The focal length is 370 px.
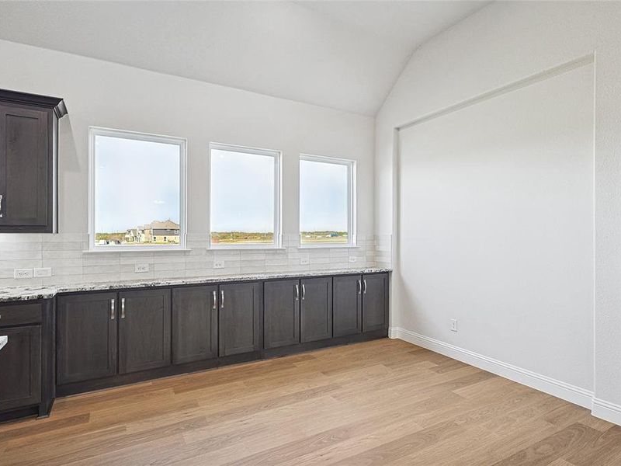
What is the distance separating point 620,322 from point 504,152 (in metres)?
1.76

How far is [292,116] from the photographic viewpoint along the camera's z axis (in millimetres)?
4779

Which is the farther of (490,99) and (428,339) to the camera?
(428,339)

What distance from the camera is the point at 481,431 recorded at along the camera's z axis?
2653 mm

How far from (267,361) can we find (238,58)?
3.33 meters

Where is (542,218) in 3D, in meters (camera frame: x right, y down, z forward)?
(2.08, -0.13, 3.37)

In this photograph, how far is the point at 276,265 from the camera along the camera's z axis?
4.69 meters

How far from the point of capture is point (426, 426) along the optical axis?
2.73 m

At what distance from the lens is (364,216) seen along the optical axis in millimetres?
5328

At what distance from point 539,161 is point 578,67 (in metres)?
0.79

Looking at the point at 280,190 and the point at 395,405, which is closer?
the point at 395,405

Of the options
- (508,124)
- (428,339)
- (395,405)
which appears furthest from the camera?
(428,339)

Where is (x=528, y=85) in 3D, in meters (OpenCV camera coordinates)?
(2.00, -1.36, 3.47)

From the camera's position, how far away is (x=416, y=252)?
4.76 meters

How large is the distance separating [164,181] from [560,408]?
13.9 ft

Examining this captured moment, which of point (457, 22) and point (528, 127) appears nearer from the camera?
point (528, 127)

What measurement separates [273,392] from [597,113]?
11.3 feet

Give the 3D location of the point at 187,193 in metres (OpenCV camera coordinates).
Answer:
(-1.36, -0.43, 4.12)

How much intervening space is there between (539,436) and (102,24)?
4.89m

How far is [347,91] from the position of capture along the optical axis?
487cm

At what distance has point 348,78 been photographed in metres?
4.72

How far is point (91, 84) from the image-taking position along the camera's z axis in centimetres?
366

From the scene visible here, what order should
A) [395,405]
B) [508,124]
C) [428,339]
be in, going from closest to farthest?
1. [395,405]
2. [508,124]
3. [428,339]
